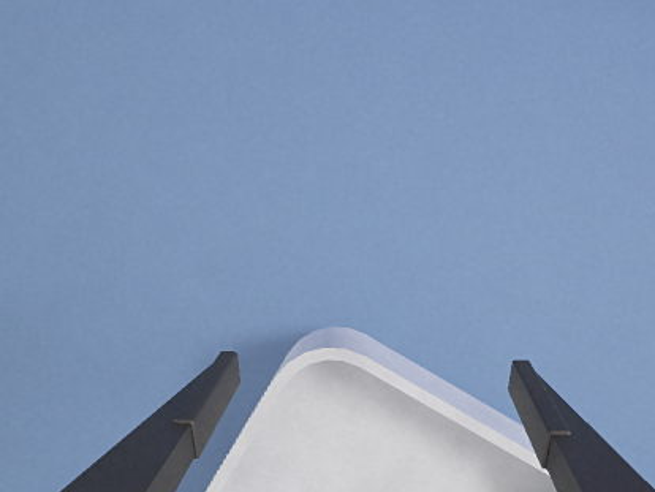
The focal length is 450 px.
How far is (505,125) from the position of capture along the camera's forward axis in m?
0.28

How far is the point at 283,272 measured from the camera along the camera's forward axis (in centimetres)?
29.5

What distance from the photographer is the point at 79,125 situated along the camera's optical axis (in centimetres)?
30.0

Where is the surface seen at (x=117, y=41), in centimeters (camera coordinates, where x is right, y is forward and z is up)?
(-12.1, 29.5, 11.9)

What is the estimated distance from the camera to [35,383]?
12.37 inches

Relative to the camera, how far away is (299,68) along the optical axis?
0.941ft

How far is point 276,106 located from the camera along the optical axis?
0.29 metres

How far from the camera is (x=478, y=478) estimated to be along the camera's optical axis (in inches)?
11.42

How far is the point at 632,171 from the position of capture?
0.893 feet

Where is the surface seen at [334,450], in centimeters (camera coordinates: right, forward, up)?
(0.6, 29.7, -14.1)

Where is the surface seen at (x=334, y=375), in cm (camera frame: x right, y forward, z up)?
(0.6, 29.4, -8.8)

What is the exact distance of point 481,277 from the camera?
0.934ft
